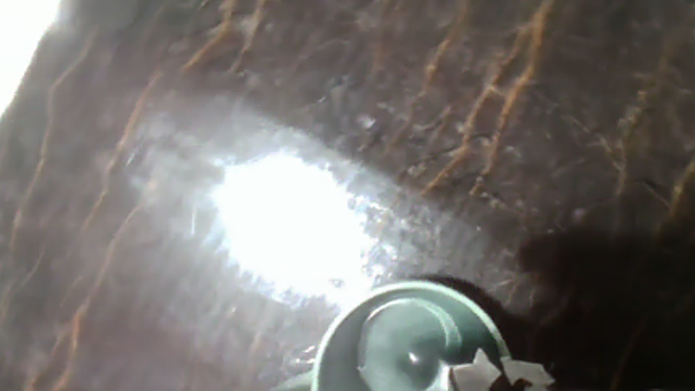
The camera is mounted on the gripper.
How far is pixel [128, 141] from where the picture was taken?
Maybe 0.406 metres.
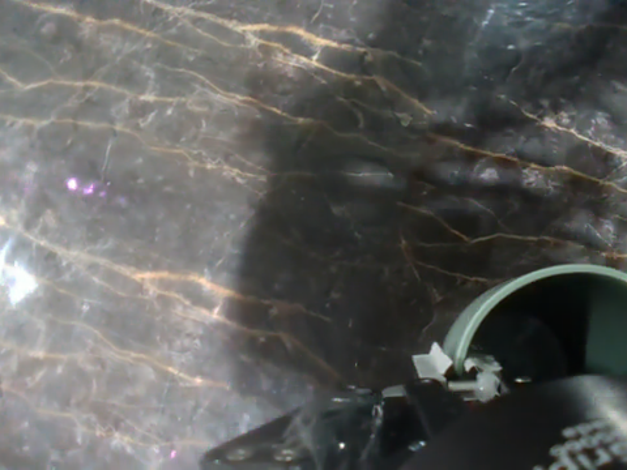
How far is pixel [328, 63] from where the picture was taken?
Maybe 0.325 metres.
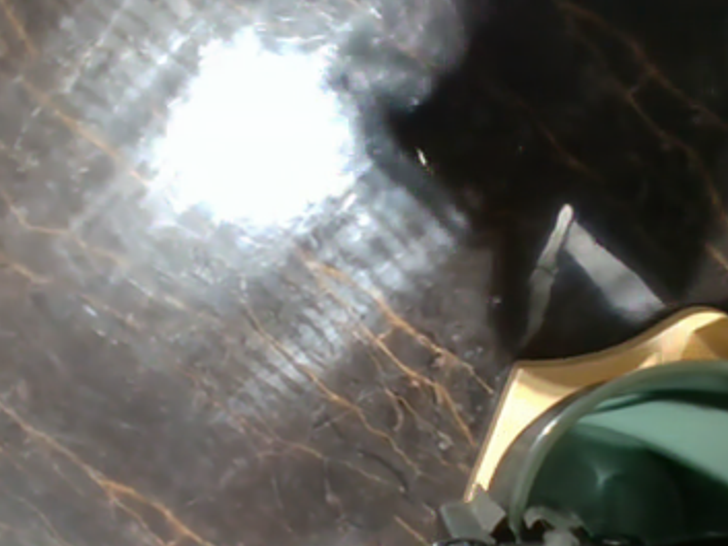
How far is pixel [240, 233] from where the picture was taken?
Maybe 0.405 metres.
